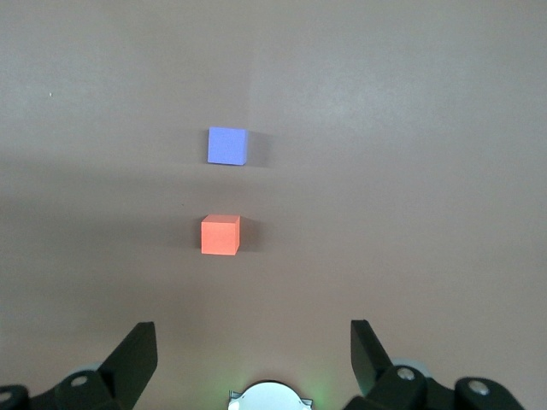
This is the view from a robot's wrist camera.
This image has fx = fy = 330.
(1) In the camera view, is neither 'the gripper is left of the blue block at <226, 141>' nor 'the blue block at <226, 141> is right of the gripper' false?
Options: yes | no
Solution: no
(2) A scan reads the image's pixels row by row starting from the bottom. Which does it reach first, the blue block at <226, 141> or the orange block at <219, 228>?
Options: the orange block | the blue block
Solution: the orange block
(3) In a top-to-bottom list of what's in the photo, would the blue block at <226, 141> be placed ahead of the orange block at <219, 228>?
Options: no | yes
Solution: yes
